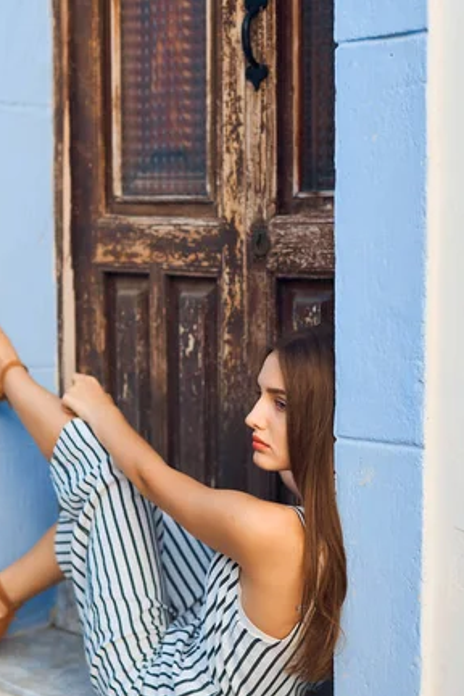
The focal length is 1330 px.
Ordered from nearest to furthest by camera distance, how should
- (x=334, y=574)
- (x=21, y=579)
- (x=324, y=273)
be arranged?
(x=334, y=574) < (x=324, y=273) < (x=21, y=579)

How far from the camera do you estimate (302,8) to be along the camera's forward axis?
123 inches

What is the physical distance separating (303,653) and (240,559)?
24cm

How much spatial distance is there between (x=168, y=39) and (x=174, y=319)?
2.40 ft

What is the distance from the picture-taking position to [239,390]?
335 centimetres

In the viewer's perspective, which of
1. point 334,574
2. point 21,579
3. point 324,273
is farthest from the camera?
point 21,579

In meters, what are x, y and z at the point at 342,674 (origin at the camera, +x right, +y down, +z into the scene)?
(0.22, 0.64, 2.61)

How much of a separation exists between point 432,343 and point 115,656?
1.15m

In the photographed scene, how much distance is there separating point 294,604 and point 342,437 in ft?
1.25

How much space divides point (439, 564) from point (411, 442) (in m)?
0.23

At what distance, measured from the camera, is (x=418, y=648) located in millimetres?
2471

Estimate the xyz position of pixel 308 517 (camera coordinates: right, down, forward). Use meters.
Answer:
(0.15, 0.34, 2.64)

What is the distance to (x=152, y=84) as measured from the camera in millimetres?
3548

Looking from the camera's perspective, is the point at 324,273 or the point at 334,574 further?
the point at 324,273

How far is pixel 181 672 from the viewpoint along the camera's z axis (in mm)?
2957

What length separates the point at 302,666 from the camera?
278 cm

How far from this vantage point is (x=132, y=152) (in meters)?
3.64

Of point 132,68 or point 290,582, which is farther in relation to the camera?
point 132,68

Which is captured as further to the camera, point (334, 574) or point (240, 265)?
point (240, 265)

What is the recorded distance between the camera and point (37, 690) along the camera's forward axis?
3454 mm

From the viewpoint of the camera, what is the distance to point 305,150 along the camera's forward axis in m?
3.16

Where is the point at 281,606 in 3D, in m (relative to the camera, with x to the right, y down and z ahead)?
(0.10, 0.53, 2.70)

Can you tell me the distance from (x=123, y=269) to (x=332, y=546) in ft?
4.29
